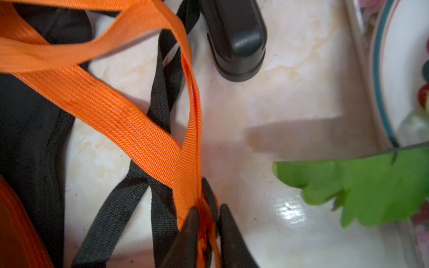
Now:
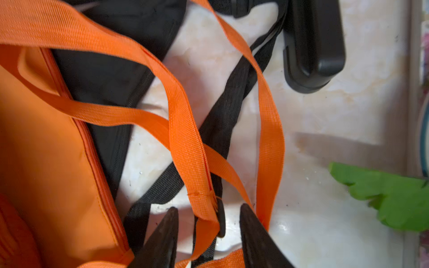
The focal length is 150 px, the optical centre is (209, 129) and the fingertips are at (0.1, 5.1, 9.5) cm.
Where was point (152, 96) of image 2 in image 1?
[78, 133]
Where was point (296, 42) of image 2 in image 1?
[209, 26]
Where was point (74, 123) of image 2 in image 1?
out of view
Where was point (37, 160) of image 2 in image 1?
out of view
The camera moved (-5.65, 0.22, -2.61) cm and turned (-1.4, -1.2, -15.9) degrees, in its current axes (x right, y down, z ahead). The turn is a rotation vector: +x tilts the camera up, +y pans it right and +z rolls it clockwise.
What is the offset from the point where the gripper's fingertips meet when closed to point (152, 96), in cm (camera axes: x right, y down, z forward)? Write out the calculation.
In image 1: (78, 133)
Lens distortion: small
Corrected for the turn = (78, 133) rotated by (1.4, 1.2, 15.9) degrees = (87, 94)
Parallax in x = 87 - 152 = -65 px
Pixels from centre = 87 - 209 = -122 px
Depth = (focal length × move right - pixels from centre × move ahead) / parallax = (150 × (-5.65) - (-122) × (-2.61)) / (-65) = (-847.5 - 318.42) / (-65) = -1165.92 / (-65) = 17.9 cm
Right of the camera ≈ -6.8 cm
Down from the camera ≈ -3.7 cm
From the fingertips = (right, down, depth) - fingertips = (-6.8, -3.7, 17.9) - (0.1, 5.1, 9.5) = (-6.9, -8.8, 8.4) cm
Between the fingers? no
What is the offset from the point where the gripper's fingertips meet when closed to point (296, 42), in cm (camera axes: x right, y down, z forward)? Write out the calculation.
In image 1: (209, 26)
Lens distortion: small
Corrected for the turn = (209, 26) rotated by (1.4, 1.2, 15.9) degrees = (241, 25)
Parallax in x = 241 - 296 = -55 px
Pixels from centre = 241 - 209 = 32 px
Depth = (focal length × move right - pixels from centre × move ahead) / parallax = (150 × (-5.65) - 32 × (-2.61)) / (-55) = (-847.5 - (-83.52)) / (-55) = -763.98 / (-55) = 13.9 cm
Right of the camera ≈ 8.1 cm
Down from the camera ≈ -7.4 cm
From the fingertips = (right, down, depth) - fingertips = (8.1, -7.4, 13.9) - (0.1, 5.1, 9.5) = (8.0, -12.5, 4.4) cm
Between the fingers? no
